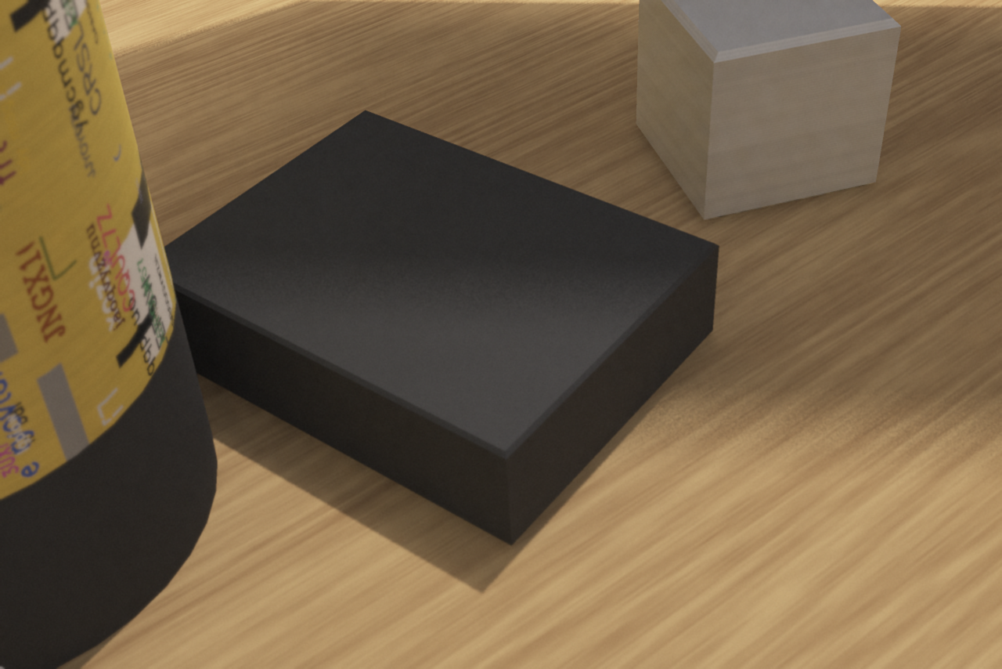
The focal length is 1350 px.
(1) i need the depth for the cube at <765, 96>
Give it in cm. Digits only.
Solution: 29.0
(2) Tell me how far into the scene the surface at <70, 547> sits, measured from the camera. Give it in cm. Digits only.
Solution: 21.2
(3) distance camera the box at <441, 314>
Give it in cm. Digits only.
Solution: 25.2
